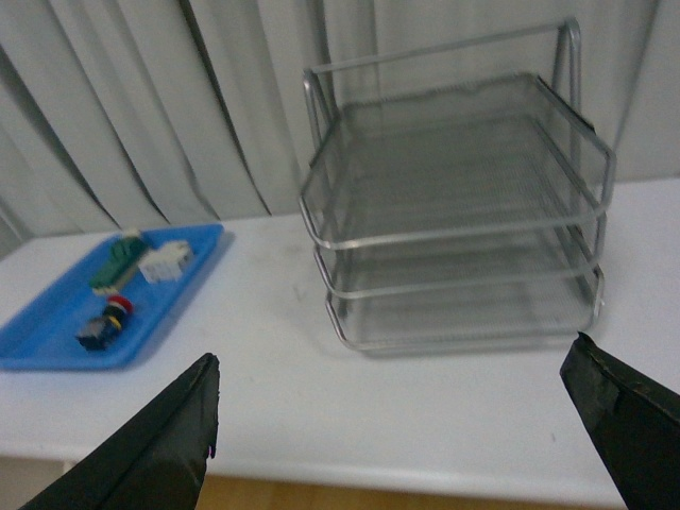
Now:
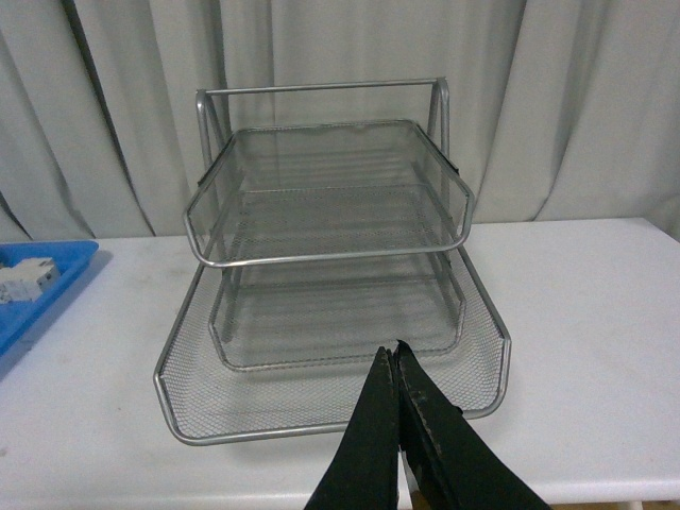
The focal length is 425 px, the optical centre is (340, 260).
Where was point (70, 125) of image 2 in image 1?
[193, 118]
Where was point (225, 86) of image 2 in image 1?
[328, 59]
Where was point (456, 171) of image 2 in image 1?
[591, 128]
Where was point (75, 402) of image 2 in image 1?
hidden
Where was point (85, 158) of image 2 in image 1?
[207, 148]
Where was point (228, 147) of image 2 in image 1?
[336, 124]
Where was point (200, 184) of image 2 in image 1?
[312, 166]
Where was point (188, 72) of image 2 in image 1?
[293, 53]
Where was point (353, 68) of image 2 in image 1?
[462, 22]
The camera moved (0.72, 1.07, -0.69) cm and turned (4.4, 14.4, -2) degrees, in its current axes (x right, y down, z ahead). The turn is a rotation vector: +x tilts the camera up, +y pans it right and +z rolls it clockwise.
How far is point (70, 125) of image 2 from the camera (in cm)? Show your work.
In image 1: (193, 118)
Lens distortion: small
Corrected for the turn = (193, 118) rotated by (-4.4, -14.4, 2) degrees = (70, 130)
Shift in y = 130 − 125 = 5 px, too small to triangulate
Estimated depth ≈ 63.1 cm
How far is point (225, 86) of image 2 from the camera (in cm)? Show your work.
In image 1: (328, 59)
Lens distortion: small
Corrected for the turn = (328, 59) rotated by (-4.4, -14.4, 2) degrees = (227, 89)
Shift in y = 89 − 86 = 3 px, too small to triangulate
Estimated depth ≈ 61.3 cm
